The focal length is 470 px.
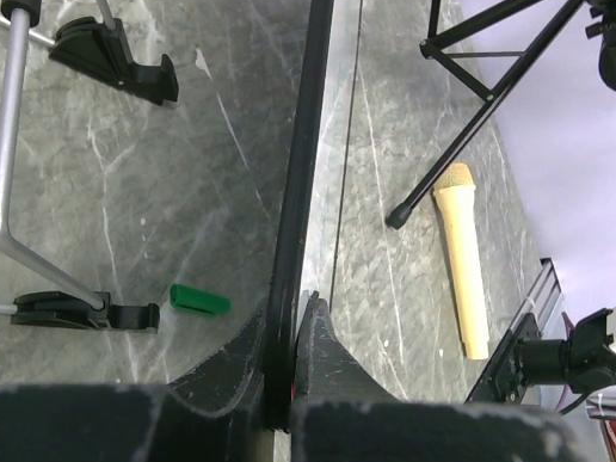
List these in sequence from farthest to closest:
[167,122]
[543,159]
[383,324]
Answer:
1. [543,159]
2. [383,324]
3. [167,122]

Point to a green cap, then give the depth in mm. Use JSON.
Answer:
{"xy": [201, 301], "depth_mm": 302}

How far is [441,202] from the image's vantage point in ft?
1.840

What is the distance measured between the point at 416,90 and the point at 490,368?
37.3 centimetres

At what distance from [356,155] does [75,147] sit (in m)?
0.276

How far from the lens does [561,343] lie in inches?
24.50

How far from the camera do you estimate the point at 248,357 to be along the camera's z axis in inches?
3.63

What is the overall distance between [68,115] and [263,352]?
23.4 cm

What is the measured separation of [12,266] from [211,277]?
12.0 cm

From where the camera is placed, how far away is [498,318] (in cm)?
65.6

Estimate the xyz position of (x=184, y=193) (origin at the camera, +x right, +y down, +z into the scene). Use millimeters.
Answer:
(-83, -25, 317)

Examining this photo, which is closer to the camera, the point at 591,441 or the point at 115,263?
the point at 115,263

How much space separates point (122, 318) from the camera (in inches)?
9.70

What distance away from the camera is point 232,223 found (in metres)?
0.341

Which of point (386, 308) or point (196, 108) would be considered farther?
point (386, 308)

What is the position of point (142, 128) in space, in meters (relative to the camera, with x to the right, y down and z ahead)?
(-0.107, -0.066, 0.303)

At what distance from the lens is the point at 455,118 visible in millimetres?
679

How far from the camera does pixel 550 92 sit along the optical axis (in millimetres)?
789
